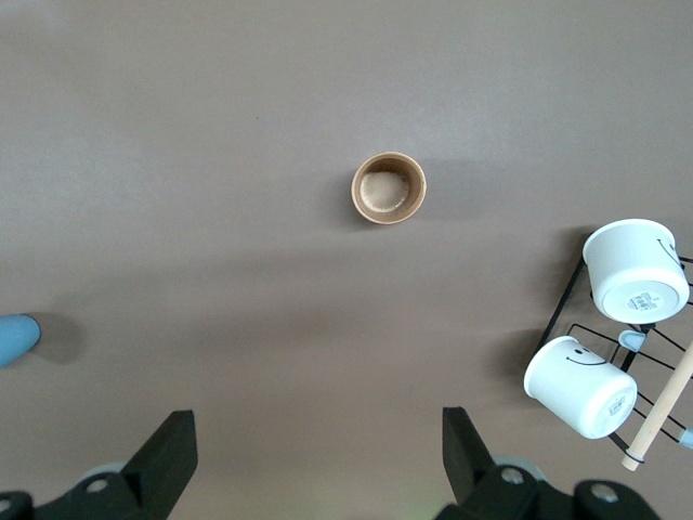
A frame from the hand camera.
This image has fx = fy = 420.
* **end-effector offset to the brown cup:** Right 7 centimetres, up 11 centimetres, forward 42 centimetres.
